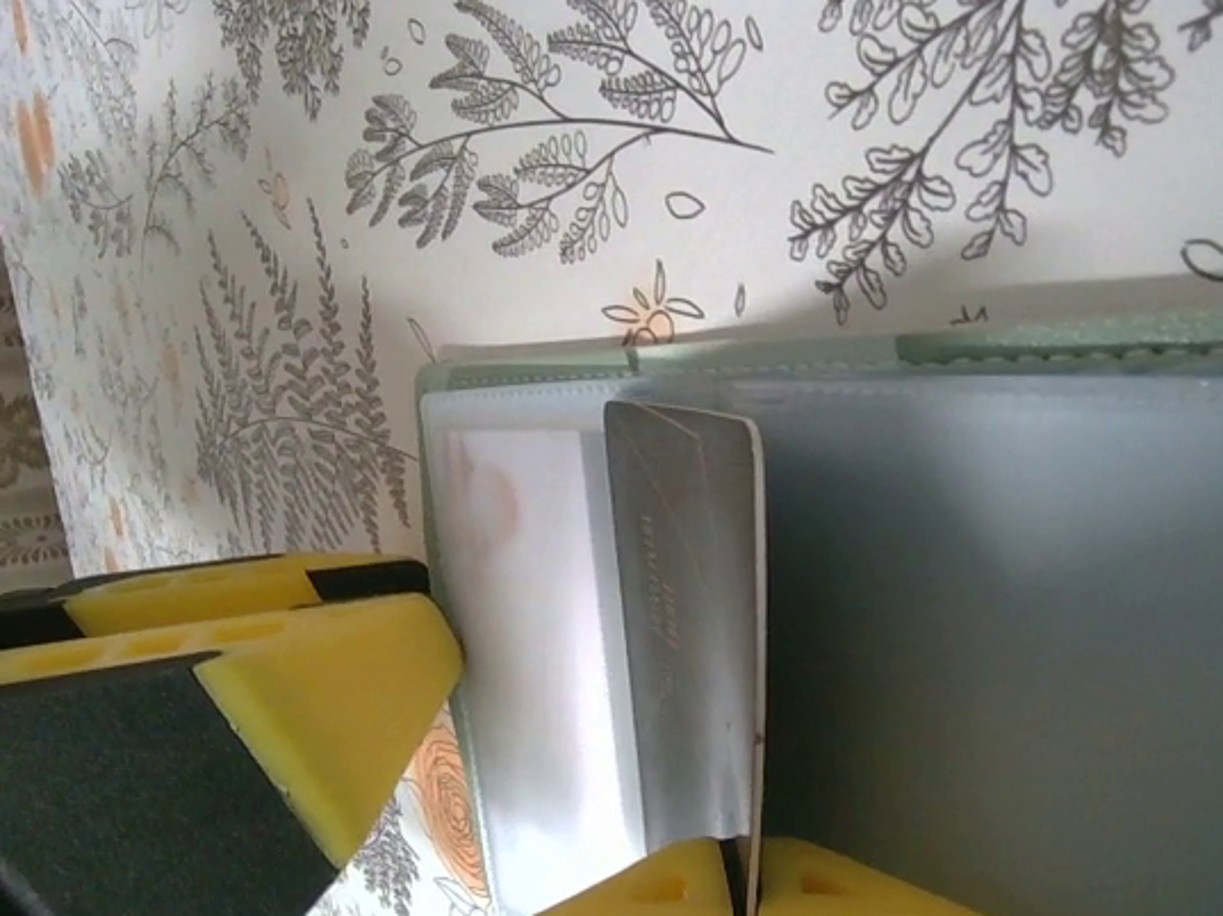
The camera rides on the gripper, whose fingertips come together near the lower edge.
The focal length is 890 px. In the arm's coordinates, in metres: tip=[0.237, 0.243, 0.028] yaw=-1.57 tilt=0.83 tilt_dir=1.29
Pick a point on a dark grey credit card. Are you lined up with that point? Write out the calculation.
Dark grey credit card: at (688, 616)
Going straight down, the gripper lands at: (805, 848)
Gap right in the picture: about -0.010 m
Gap up in the picture: about 0.027 m
Picture right, in the arm's axes = (cos(yaw), sin(yaw)) = (cos(-1.57), sin(-1.57)) = (0.001, -1.000)
Picture up, in the arm's axes = (-sin(yaw), cos(yaw)) = (1.000, 0.001)
Move = gap right * picture right + gap up * picture up = -0.010 * (0.001, -1.000) + 0.027 * (1.000, 0.001) = (0.027, 0.010) m
New position = tip + move = (0.237, 0.243) + (0.027, 0.010) = (0.264, 0.253) m
Distance to move = sqrt(0.027^2 + 0.010^2) = 0.029 m
Lined up (within 0.02 m)? 0.029 >= 0.02, so no
